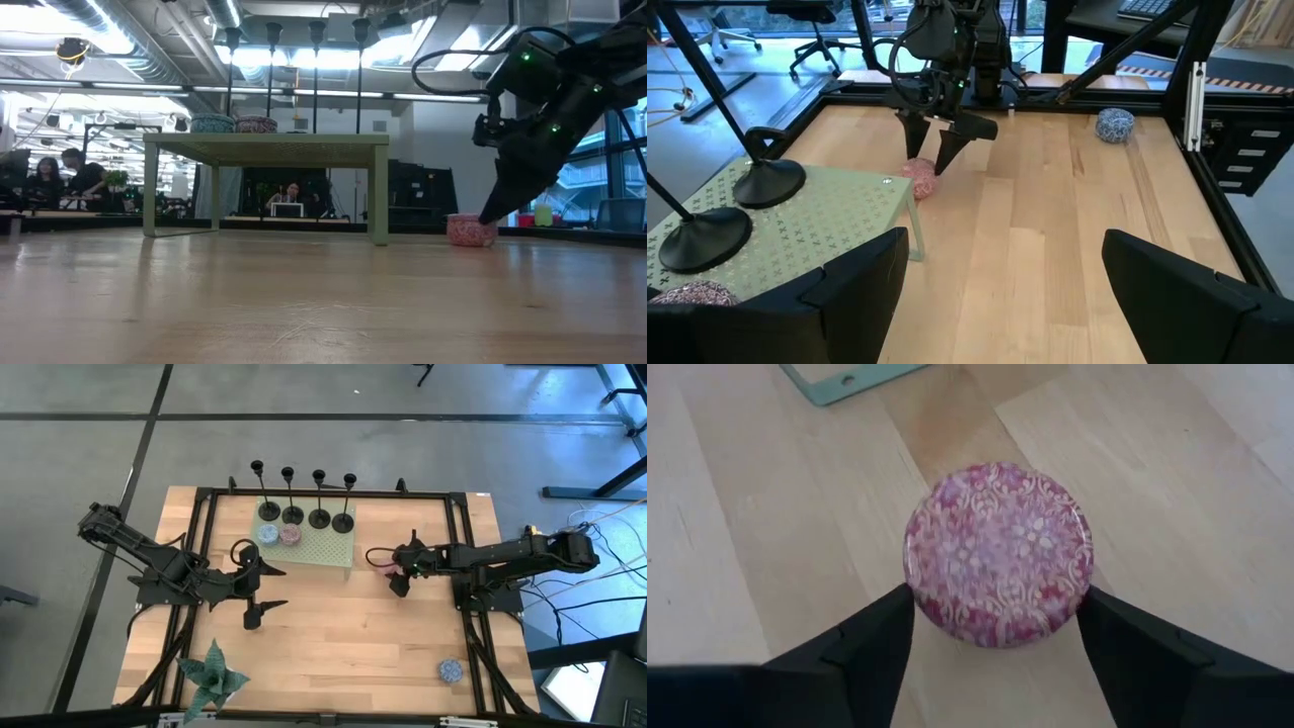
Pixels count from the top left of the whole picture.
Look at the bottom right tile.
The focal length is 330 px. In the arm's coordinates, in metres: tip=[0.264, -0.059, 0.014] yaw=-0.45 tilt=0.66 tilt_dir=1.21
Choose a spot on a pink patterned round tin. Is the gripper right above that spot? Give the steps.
Pink patterned round tin: pixel (997, 552)
Where the gripper would land: (1000, 600)
Error right in the picture ~ 0.000 m
Error up in the picture ~ 0.011 m
Picture right, in the arm's axes = (cos(yaw), sin(yaw)) = (cos(-0.45), sin(-0.45)) = (0.900, -0.435)
Picture up, in the arm's axes = (-sin(yaw), cos(yaw)) = (0.435, 0.900)
Move = error right * picture right + error up * picture up = 0.000 * (0.900, -0.435) + 0.011 * (0.435, 0.900) = (0.005, 0.010) m
New position = tip + move = (0.264, -0.059) + (0.005, 0.010) = (0.269, -0.049) m
Length of the move = sqrt(0.005**2 + 0.010**2) = 0.011 m
Lined up (within 0.02 m)? 0.011 < 0.02, so yes
